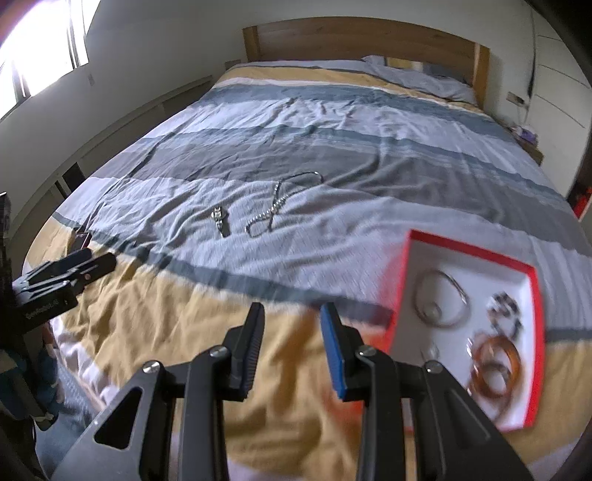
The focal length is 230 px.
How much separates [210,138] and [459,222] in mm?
615

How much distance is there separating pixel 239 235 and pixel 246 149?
0.867 ft

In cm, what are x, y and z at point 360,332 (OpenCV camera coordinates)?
(6.7, 8.1, 20.6)

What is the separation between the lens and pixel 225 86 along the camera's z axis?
3.403 ft

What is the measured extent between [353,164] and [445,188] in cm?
17.8

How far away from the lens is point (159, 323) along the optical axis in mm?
225

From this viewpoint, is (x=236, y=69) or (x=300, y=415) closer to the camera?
(x=300, y=415)

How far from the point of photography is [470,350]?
0.561ft

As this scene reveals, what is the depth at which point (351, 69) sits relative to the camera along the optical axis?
98.2 cm

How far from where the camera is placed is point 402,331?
20.3 cm

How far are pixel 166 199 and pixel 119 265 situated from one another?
15.5cm

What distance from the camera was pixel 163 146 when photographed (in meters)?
0.578

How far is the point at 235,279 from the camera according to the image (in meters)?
0.256

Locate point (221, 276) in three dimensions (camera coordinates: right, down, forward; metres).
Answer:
(-0.085, 0.033, 0.261)

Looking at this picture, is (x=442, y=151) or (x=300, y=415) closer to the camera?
(x=300, y=415)

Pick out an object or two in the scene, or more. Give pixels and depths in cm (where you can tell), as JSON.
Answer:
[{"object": "amber bangle", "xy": [494, 365]}, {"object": "striped duvet", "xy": [333, 148], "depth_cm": 43.9}]

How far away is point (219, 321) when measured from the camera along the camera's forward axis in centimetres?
22.4
